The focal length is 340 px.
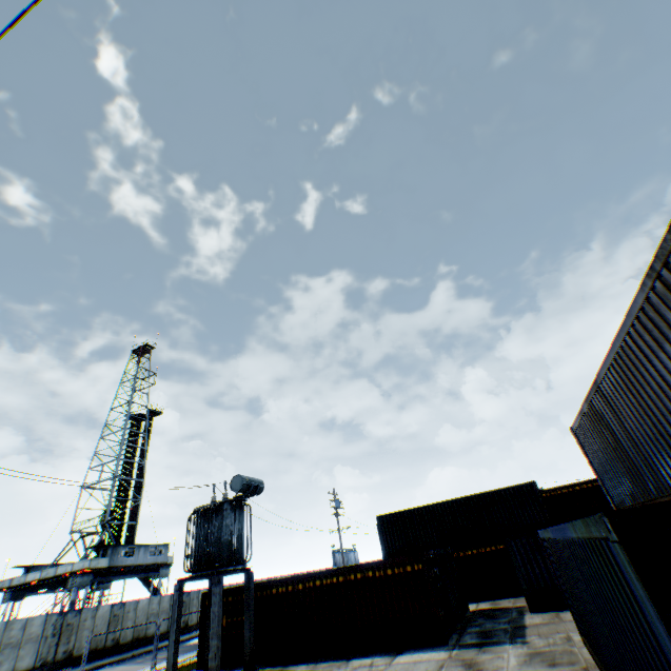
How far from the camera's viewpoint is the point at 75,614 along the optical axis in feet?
83.3

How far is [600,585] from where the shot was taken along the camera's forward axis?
13.2 ft

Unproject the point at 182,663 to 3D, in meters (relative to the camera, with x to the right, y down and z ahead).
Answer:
(-8.11, 17.38, 17.79)

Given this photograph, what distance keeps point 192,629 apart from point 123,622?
8.00m

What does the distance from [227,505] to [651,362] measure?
16872mm

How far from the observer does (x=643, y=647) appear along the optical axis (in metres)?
3.15

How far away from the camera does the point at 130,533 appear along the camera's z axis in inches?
1558

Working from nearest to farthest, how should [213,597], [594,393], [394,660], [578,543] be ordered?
[578,543] < [594,393] < [394,660] < [213,597]

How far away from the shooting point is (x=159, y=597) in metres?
31.5

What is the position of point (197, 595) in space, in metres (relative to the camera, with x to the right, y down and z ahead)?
(-14.42, 27.16, 35.01)

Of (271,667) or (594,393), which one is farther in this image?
(271,667)

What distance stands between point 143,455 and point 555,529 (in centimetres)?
5033

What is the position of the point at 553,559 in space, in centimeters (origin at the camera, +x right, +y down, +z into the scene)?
(630, 651, 976)

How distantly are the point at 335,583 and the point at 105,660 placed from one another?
22.2 metres

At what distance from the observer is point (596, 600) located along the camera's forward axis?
190 inches

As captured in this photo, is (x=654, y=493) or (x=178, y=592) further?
(x=178, y=592)

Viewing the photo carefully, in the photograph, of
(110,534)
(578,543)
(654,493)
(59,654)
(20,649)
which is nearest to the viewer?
(578,543)

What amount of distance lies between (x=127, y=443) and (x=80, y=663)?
21.8 metres

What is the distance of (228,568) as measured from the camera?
14747 millimetres

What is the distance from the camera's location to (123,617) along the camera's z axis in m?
28.2

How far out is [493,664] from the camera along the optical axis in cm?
988

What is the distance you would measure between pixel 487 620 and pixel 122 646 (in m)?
29.8

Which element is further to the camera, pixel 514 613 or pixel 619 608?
pixel 514 613
